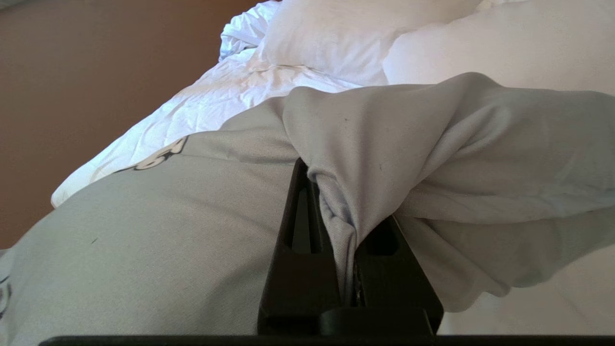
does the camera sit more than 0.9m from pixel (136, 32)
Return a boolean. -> True
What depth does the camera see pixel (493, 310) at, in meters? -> 0.402m
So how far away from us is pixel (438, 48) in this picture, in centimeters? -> 63.9cm
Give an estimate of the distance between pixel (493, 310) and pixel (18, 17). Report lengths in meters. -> 2.112m
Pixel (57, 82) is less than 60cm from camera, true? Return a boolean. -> False
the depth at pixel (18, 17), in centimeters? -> 143.6cm
